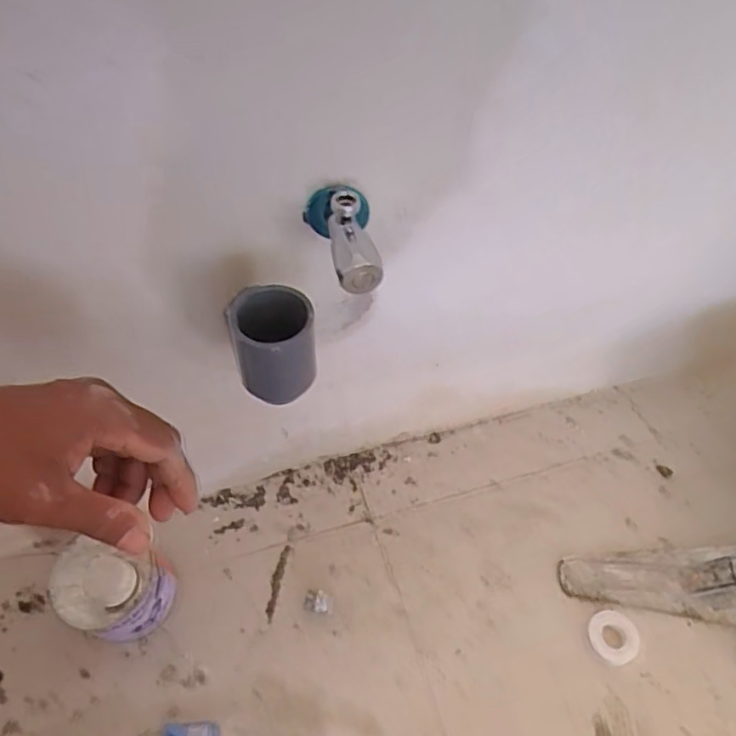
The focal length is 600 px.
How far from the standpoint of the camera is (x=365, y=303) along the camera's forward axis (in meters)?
0.557

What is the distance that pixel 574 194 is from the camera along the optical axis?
0.542 m

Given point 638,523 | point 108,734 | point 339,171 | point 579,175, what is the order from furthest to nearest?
point 638,523, point 108,734, point 579,175, point 339,171

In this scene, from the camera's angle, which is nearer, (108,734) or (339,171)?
(339,171)

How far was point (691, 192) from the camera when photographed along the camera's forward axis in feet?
1.903

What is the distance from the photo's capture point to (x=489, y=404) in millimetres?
779

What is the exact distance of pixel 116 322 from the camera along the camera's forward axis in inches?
18.48

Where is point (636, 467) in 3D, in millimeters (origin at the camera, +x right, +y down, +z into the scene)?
(344, 127, 771)

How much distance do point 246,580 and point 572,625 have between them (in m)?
0.359

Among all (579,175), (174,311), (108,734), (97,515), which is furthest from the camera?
(108,734)

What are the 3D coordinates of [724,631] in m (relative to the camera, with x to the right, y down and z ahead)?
(0.381, 0.282, 0.644)

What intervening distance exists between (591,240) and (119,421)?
0.476m

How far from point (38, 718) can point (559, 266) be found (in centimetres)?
68.1

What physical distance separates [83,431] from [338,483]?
0.476m

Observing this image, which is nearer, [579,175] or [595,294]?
[579,175]

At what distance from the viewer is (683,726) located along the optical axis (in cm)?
59.4

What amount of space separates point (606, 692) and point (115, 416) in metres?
0.567

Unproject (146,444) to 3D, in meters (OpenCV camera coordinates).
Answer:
(-0.118, 0.041, 0.320)

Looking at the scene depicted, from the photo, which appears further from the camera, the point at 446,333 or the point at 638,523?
the point at 638,523

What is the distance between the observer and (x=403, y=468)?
763 millimetres

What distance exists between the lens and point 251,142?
1.187 ft

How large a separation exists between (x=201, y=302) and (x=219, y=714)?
409 mm

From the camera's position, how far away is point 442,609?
0.654 m
